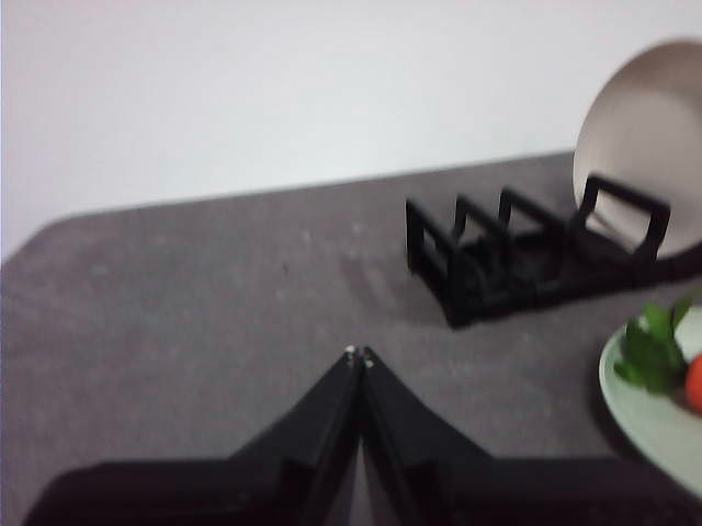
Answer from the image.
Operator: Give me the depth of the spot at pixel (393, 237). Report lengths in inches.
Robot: 23.1 in.
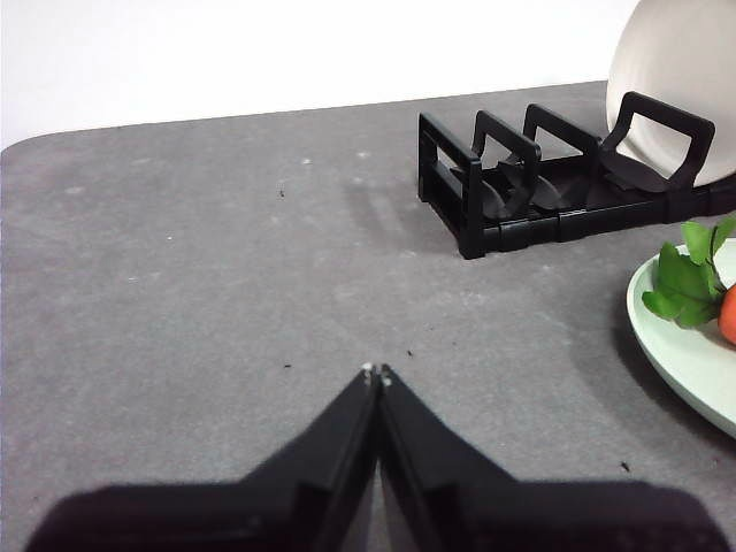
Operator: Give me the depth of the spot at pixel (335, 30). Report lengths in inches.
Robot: 27.2 in.
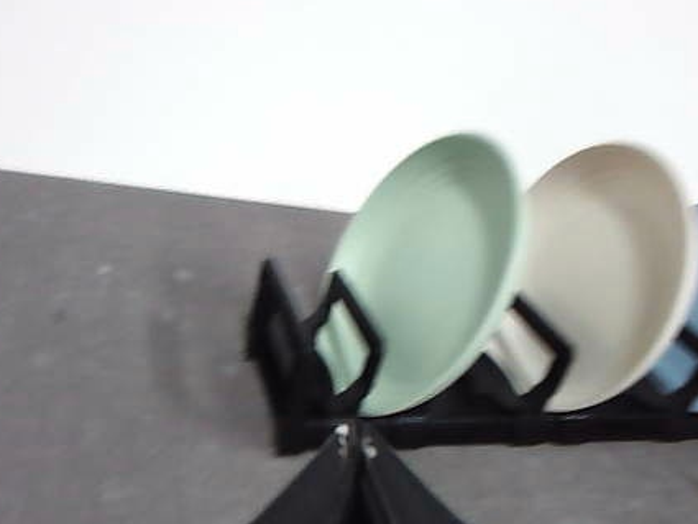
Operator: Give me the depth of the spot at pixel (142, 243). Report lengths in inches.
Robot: 26.5 in.
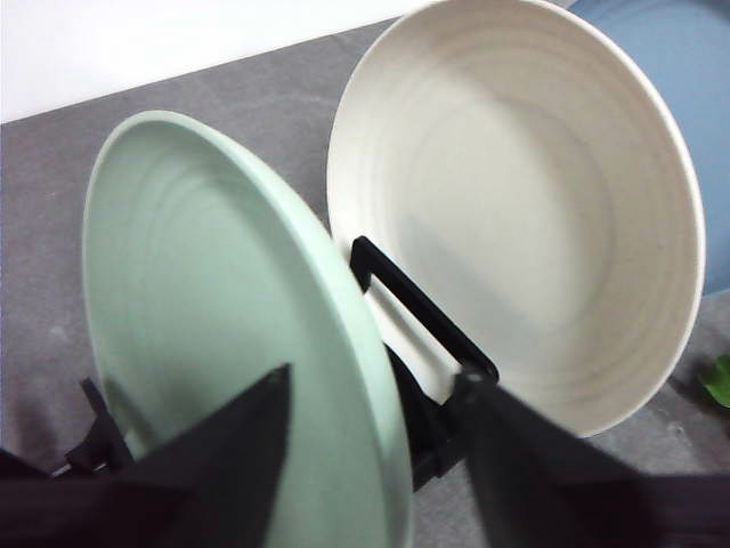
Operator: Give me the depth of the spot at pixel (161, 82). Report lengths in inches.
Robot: 19.9 in.
